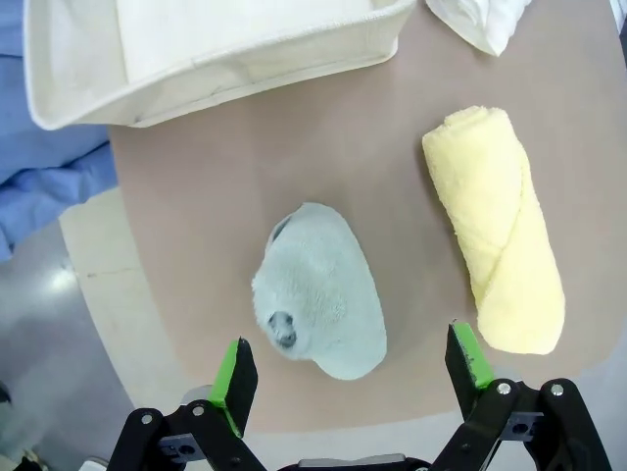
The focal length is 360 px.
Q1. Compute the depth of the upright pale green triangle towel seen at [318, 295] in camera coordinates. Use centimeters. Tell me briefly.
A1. About 18.3 cm from the camera.

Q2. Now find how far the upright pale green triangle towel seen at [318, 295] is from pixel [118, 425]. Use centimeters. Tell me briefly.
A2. ~220.0 cm

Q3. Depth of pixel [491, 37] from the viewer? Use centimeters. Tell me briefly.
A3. 23.6 cm or so.

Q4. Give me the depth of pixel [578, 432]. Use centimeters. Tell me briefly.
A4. The depth is 6.4 cm.

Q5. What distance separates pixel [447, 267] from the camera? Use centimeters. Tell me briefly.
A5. About 34.2 cm from the camera.

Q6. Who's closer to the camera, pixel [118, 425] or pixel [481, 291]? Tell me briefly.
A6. Closer: pixel [481, 291]

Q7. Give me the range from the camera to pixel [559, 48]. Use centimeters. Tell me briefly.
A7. Pixel [559, 48] sits about 26.6 cm away.

